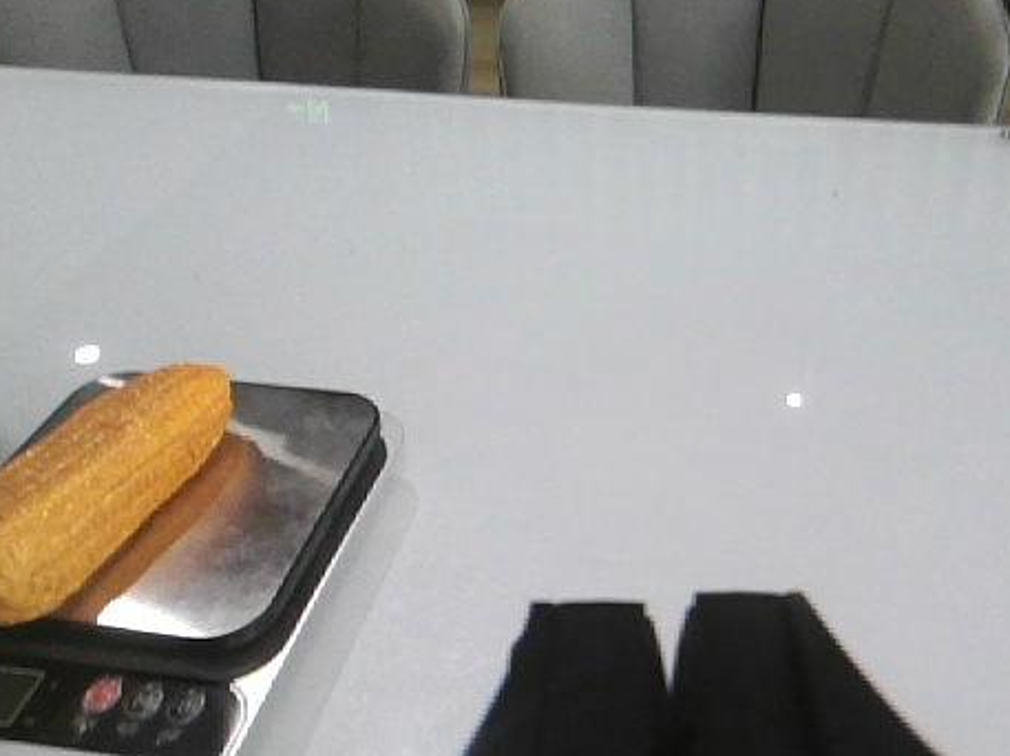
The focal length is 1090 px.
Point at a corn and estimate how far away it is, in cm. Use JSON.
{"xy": [38, 529], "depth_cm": 35.8}
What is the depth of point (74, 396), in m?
0.470
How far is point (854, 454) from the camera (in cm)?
51.1
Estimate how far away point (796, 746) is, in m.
0.090
